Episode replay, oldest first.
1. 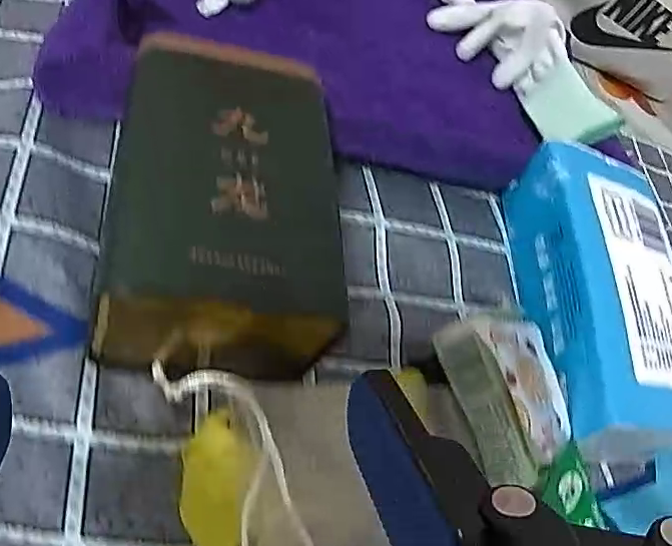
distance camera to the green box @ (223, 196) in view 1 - 7.6 inches
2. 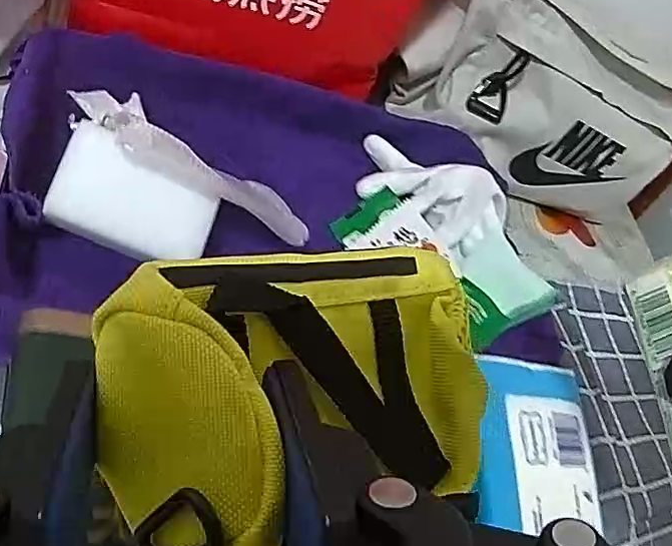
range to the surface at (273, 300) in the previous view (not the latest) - 7.2 inches
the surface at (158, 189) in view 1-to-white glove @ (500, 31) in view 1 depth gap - 8.8 inches
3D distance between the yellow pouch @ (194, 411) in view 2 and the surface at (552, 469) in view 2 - 9.9 inches
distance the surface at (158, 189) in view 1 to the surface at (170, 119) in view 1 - 1.3 inches
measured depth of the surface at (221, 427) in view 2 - 3.7 inches
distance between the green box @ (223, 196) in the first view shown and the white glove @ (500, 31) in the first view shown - 12.0 inches
